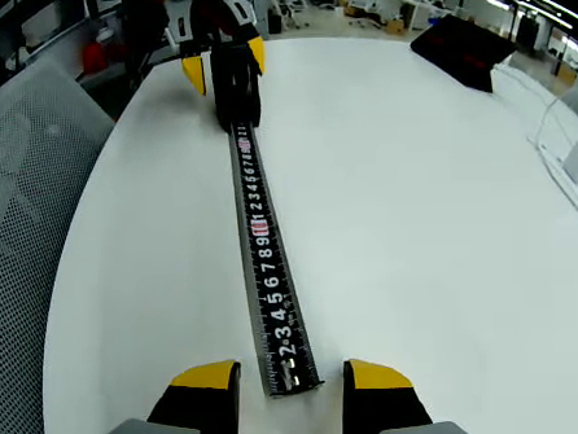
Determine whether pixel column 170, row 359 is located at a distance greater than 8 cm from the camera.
yes
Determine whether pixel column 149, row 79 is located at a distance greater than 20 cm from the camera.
yes
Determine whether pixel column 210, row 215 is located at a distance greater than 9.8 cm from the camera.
yes
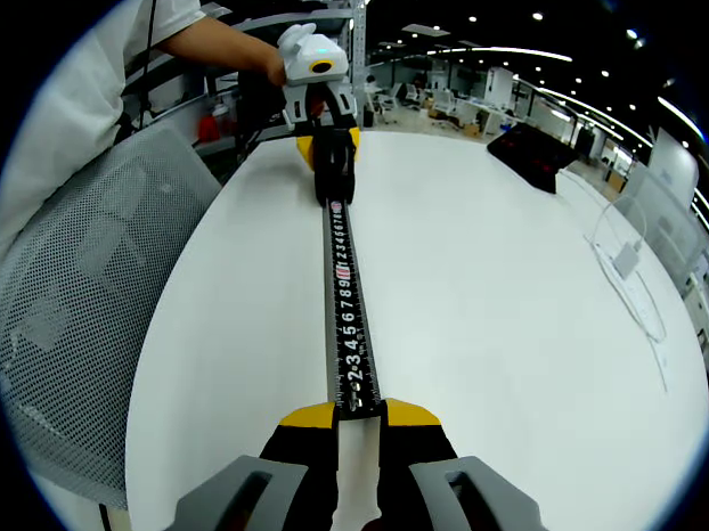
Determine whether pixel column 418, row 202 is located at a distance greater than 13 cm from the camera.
yes
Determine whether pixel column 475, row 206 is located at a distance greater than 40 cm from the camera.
no
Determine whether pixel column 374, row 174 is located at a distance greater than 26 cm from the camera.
yes
